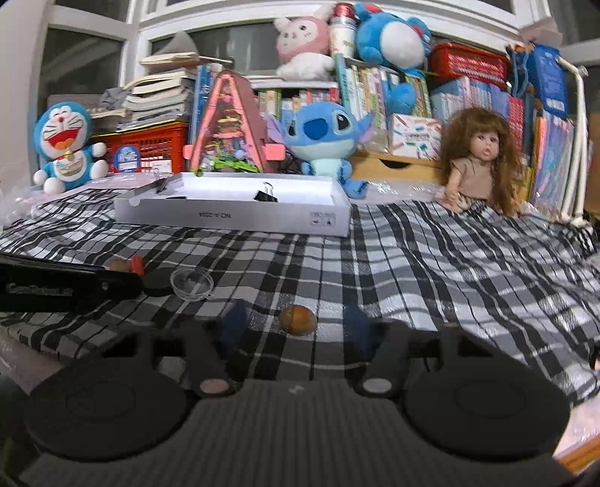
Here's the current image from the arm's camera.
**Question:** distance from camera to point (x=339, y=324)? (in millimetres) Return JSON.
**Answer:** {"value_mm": 175}

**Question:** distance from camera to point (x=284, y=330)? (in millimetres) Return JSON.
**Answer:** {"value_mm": 165}

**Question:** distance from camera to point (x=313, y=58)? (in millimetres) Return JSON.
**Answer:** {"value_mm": 608}

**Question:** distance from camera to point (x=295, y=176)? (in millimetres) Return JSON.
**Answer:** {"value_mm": 508}

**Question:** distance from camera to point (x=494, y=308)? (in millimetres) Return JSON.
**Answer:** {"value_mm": 180}

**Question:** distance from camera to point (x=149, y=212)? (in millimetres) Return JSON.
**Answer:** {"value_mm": 309}

